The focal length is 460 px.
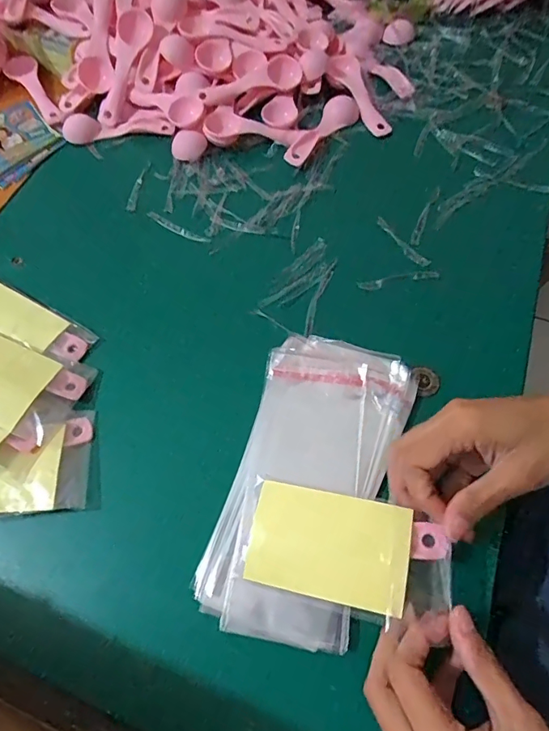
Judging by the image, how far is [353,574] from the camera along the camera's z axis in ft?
0.870

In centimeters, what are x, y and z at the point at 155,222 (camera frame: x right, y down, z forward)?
(-10.9, -13.2, 42.4)

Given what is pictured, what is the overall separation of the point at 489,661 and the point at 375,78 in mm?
530

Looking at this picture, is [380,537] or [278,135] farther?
[278,135]

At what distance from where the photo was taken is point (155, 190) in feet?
1.434

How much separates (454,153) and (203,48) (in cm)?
27.2

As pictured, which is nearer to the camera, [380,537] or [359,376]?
[380,537]

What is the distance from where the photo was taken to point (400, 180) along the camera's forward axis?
436 mm

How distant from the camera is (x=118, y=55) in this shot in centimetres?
46.5

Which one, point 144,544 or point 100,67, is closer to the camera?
point 144,544

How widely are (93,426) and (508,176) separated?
413mm

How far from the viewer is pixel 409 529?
10.54 inches

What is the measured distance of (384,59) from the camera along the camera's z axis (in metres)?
0.515

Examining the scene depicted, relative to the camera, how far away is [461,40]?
508 mm

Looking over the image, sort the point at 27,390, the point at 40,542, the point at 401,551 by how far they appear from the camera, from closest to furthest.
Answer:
the point at 401,551 < the point at 40,542 < the point at 27,390

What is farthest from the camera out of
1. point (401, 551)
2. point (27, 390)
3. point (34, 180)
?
point (34, 180)

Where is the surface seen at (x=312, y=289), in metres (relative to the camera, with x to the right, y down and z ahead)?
(0.032, -0.062, 0.377)

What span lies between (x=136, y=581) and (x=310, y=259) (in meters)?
0.276

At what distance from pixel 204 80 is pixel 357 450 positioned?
41.2 cm

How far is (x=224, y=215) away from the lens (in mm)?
423

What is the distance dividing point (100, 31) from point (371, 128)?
29.8 cm

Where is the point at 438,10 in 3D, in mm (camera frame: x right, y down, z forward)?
(191, -414, 534)

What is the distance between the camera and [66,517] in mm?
302
